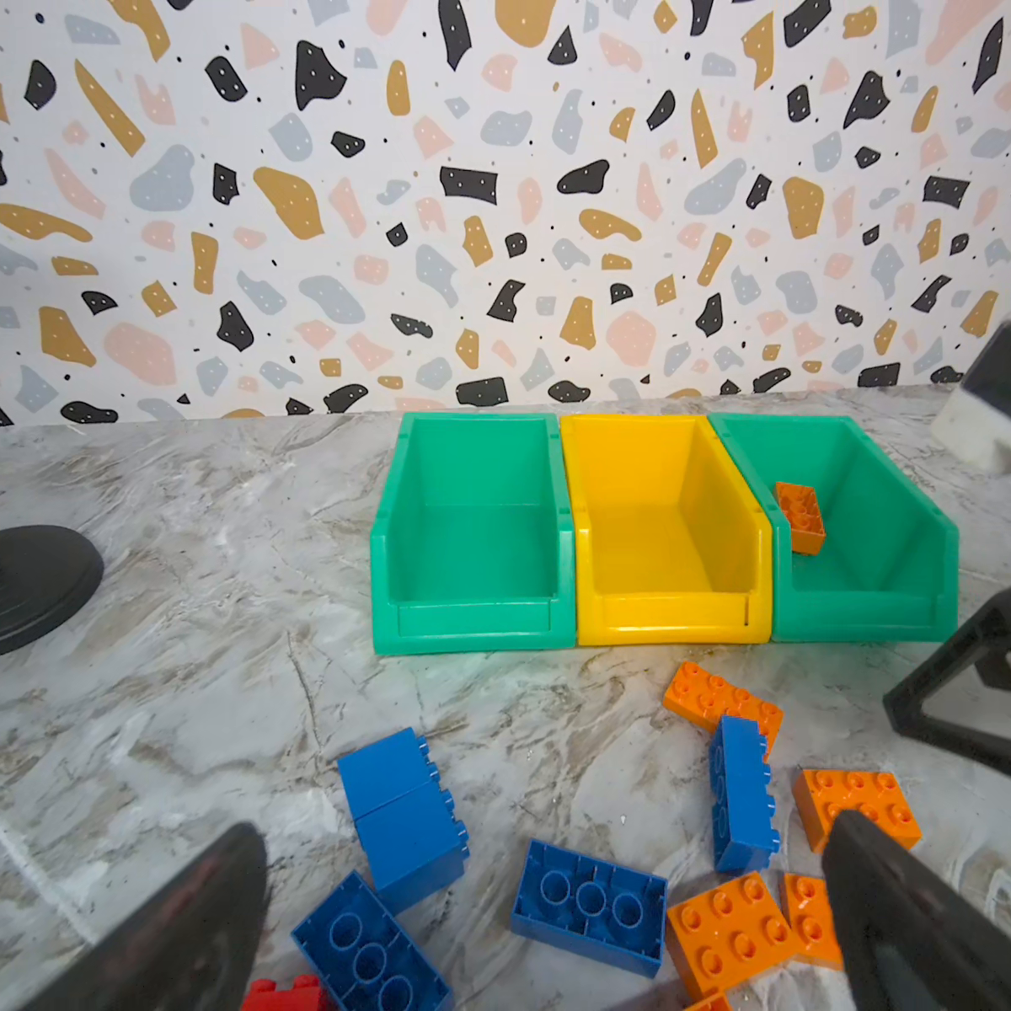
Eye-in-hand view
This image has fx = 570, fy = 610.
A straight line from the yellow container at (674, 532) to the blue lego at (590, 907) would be 27.9 cm long.
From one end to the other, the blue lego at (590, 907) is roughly 6.4 cm.
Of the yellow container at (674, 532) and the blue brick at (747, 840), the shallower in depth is the blue brick.
